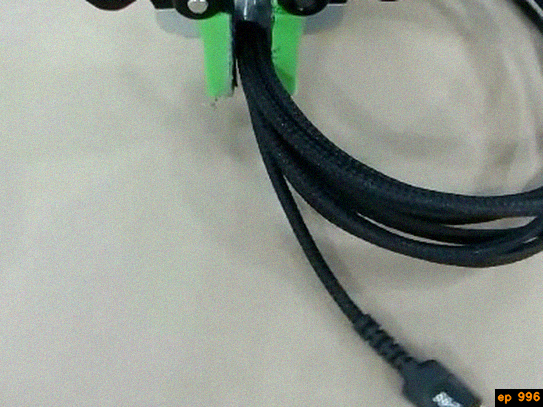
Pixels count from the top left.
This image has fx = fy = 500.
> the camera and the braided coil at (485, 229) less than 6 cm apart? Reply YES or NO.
NO.
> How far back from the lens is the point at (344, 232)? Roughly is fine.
Approx. 15 cm.
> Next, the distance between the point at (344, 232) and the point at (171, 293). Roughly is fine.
Approx. 6 cm.
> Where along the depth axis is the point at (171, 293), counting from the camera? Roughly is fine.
Approx. 15 cm.
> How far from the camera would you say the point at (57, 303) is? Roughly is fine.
Approx. 15 cm.
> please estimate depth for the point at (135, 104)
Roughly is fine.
Approx. 17 cm.
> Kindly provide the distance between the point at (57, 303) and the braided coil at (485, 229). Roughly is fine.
Approx. 13 cm.
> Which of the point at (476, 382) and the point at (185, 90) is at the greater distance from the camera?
The point at (185, 90).
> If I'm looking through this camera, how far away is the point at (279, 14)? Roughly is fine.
Approx. 11 cm.
